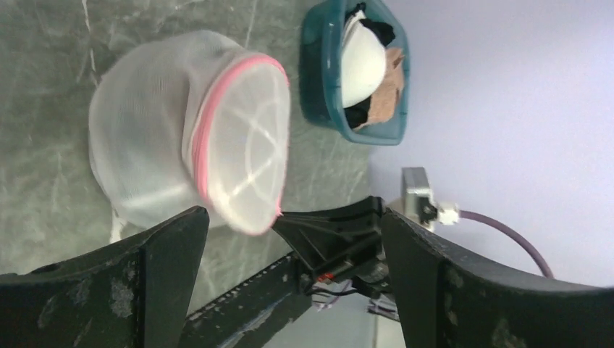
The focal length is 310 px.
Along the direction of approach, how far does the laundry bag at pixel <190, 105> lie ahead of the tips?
Approx. 9.0 cm.

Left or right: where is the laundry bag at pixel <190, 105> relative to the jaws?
Left.

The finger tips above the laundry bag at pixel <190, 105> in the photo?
No.

